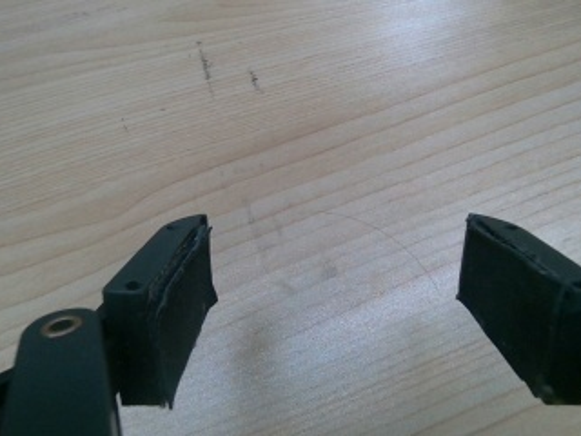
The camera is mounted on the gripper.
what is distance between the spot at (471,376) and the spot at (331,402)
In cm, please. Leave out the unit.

4.4

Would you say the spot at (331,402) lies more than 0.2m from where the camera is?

no

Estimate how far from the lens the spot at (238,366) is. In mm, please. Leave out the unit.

129

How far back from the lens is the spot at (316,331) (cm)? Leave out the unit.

13.2

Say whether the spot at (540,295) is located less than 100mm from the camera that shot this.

yes

